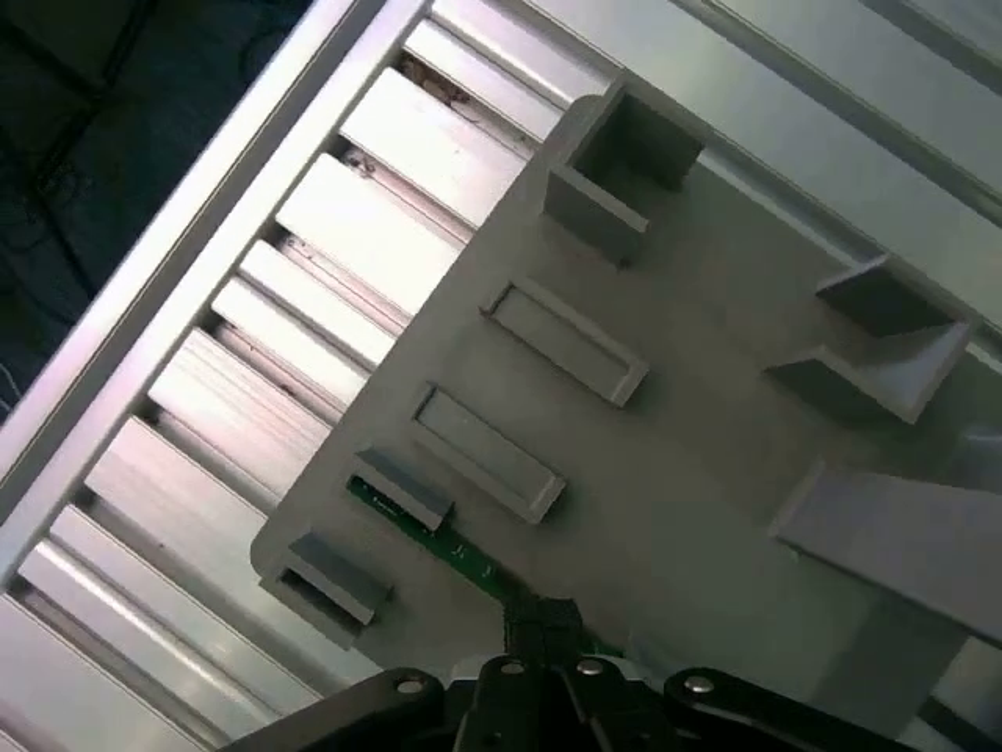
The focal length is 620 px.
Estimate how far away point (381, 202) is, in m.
0.23
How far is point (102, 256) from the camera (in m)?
0.99
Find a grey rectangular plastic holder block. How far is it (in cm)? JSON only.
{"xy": [523, 309], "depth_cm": 20.6}
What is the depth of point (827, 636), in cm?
21.0
